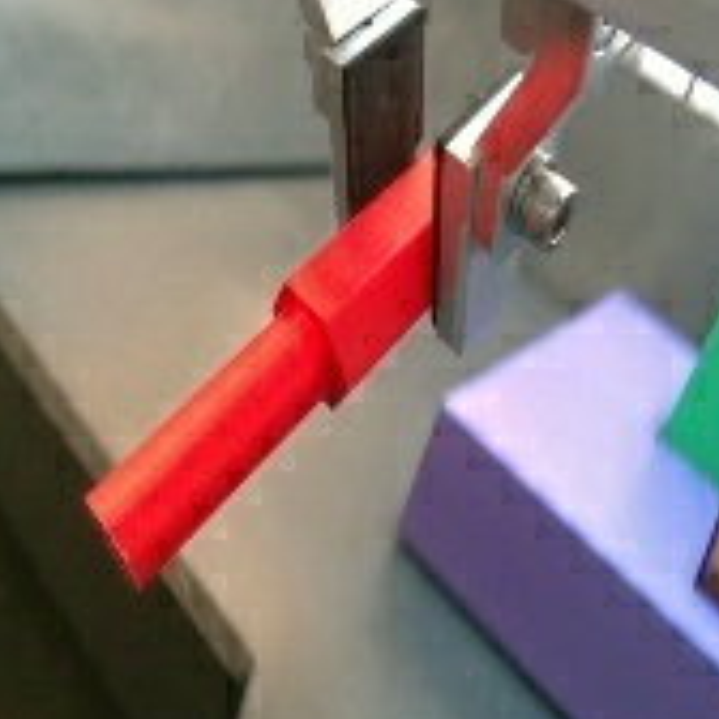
1. Work out how far the spot at (126, 190) is from the camera's viewpoint.
1) 27.6 centimeters
2) 39.6 centimeters
2
2. Depth estimate for the spot at (139, 391), please.
1) 28.0 centimeters
2) 9.4 centimeters
3) 48.3 centimeters
4) 16.2 centimeters
1
3. What's the length of the vector from the spot at (2, 293) to the spot at (618, 609)?
1) 51.4 centimeters
2) 100.3 centimeters
3) 26.4 centimeters
3
4. How far are the spot at (370, 704) and the spot at (490, 49) from each other?
1) 159.3 centimeters
2) 83.5 centimeters
3) 43.8 centimeters
4) 303.8 centimeters
3
5. Please estimate how far the spot at (126, 190) lies from the spot at (2, 344).
1) 5.8 centimeters
2) 11.3 centimeters
3) 3.0 centimeters
4) 21.9 centimeters
4
